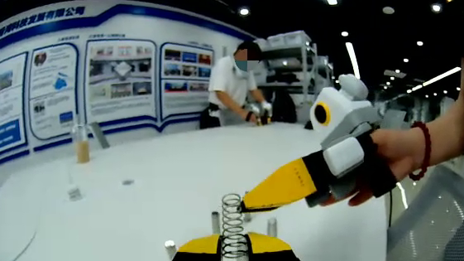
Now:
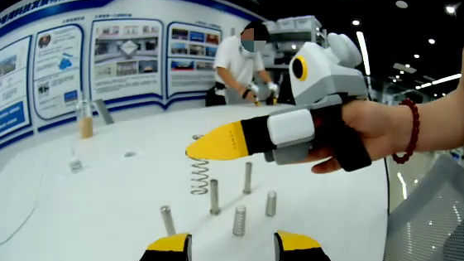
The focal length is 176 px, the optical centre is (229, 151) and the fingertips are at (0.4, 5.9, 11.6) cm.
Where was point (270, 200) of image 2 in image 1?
[270, 227]
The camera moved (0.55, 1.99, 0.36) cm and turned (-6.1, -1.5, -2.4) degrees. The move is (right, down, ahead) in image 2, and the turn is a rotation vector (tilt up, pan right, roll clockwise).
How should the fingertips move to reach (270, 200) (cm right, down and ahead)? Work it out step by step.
Same point in image 1: (270, 227)
Lens distortion: small
Corrected for the turn = (270, 227) rotated by (6.1, 1.5, 2.4) degrees = (270, 208)
Parallax in y = 208 - 200 = 8 px, too small to triangulate
Depth ≈ 27.4 cm
Right of the camera ≈ 6.7 cm
Down from the camera ≈ 8.0 cm
Offset = (right, down, depth) - fingertips = (6.7, 8.0, 27.4) - (0.4, 5.9, 11.6) = (6.3, 2.1, 15.8) cm
Between the fingers? no
